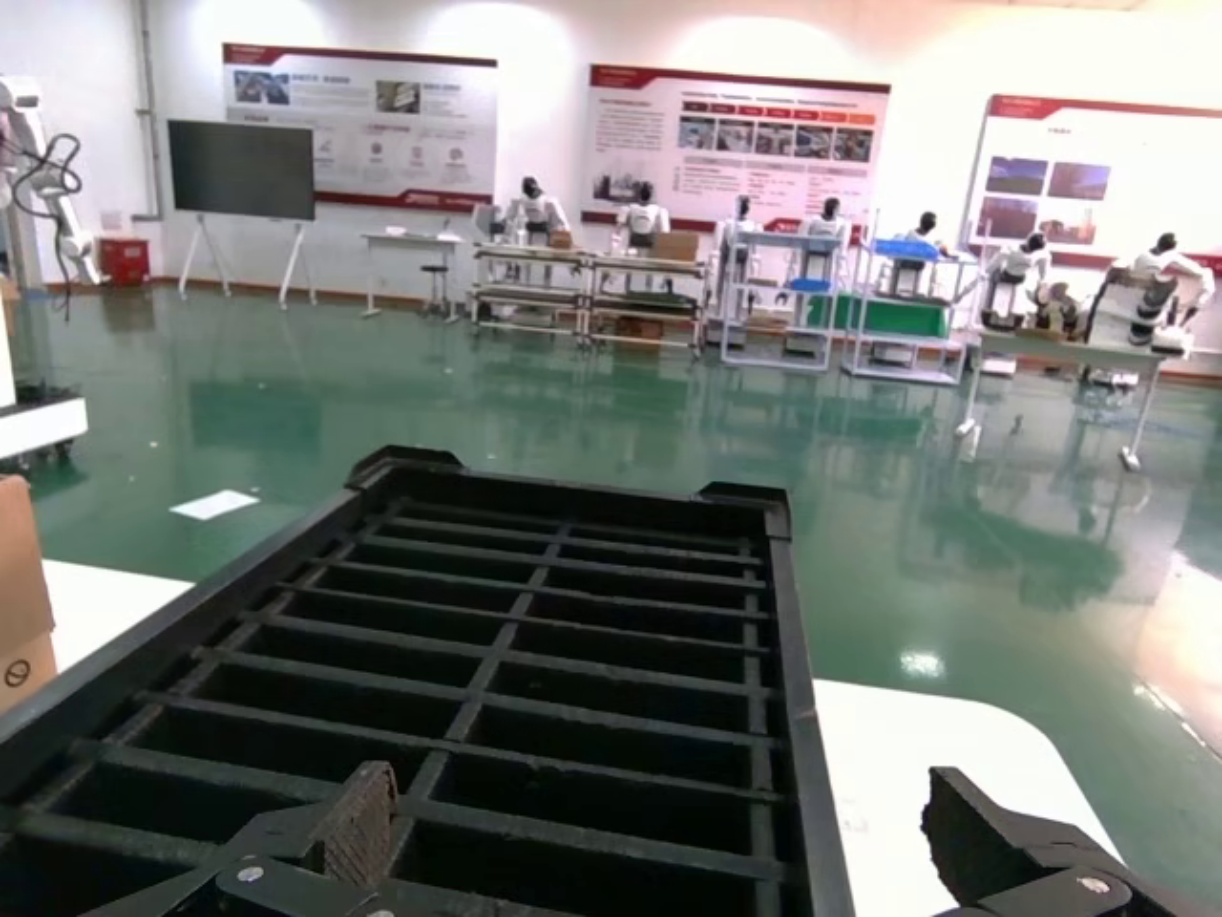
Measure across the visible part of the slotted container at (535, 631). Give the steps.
Real span ≈ 33.1 cm
Opposite edges: (60, 682), (810, 682)
Apparent span = 810 − 60 = 750 px
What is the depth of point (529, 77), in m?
6.193
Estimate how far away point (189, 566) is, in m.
2.251
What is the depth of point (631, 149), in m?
6.249
